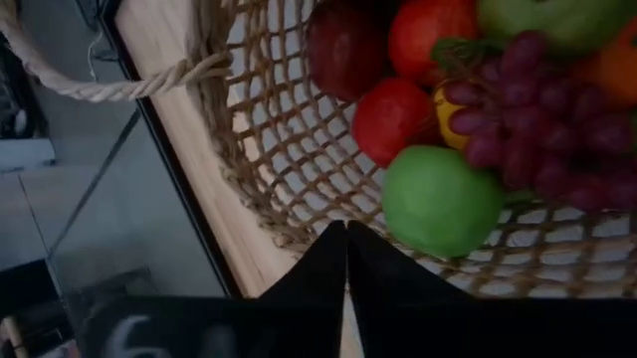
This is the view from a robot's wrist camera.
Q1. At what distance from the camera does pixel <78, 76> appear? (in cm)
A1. It's about 280.0 centimetres away.

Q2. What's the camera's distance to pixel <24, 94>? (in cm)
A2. Maybe 339.5 centimetres.

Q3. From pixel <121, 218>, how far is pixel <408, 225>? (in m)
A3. 3.143 metres or so.

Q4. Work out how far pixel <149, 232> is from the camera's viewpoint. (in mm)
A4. Looks like 2515 millimetres.

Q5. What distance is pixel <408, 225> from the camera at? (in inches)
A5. It's roughly 8.3 inches from the lens.

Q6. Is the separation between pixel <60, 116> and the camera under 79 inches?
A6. Nope

